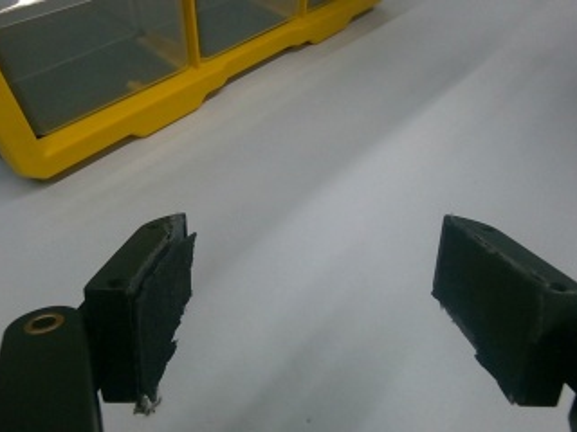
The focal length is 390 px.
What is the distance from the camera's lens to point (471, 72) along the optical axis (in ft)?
1.165

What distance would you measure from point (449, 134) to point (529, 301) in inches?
9.92

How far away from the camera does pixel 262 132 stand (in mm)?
283

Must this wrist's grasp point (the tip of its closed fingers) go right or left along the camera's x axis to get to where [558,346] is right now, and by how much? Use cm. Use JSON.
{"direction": "right", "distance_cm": 4.1}

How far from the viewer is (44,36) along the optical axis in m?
0.194

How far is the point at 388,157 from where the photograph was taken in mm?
276

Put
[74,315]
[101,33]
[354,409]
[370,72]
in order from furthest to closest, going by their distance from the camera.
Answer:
1. [370,72]
2. [101,33]
3. [354,409]
4. [74,315]

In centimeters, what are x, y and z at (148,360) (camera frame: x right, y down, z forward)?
(-2.7, 2.8, 7.4)

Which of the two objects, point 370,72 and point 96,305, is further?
point 370,72

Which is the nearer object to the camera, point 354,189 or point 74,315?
point 74,315

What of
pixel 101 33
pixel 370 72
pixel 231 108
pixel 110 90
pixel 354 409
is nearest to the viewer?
pixel 354 409

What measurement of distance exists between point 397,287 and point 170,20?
0.215 meters

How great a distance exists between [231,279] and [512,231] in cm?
17.3

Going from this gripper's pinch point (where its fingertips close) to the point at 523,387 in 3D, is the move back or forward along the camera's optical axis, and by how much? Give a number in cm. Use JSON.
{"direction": "back", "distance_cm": 4.0}

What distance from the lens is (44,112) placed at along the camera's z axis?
0.218 meters

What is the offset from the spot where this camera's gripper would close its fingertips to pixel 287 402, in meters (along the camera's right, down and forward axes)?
(-0.007, 0.074, 0.058)

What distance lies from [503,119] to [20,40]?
32.8 cm

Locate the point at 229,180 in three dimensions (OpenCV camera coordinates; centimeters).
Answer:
(-3.8, -2.3, 25.1)

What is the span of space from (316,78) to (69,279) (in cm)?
24.2

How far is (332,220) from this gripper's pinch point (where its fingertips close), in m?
0.125

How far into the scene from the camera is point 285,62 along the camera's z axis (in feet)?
1.129

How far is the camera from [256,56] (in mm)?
320

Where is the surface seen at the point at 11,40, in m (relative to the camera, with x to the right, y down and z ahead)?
(-0.132, -0.084, 0.183)

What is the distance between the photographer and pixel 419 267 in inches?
8.69

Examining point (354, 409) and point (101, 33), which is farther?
point (101, 33)

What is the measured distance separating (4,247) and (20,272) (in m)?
0.021

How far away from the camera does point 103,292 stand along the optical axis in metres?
0.067
